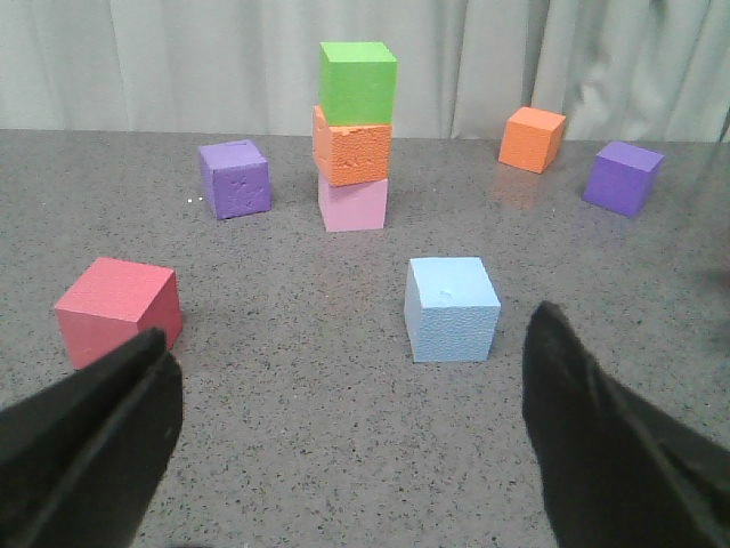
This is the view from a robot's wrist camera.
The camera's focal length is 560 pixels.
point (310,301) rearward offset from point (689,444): 0.42 meters
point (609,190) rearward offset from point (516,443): 0.26 meters
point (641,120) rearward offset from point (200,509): 0.49 meters
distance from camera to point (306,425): 0.39 meters
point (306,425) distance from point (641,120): 0.70 meters
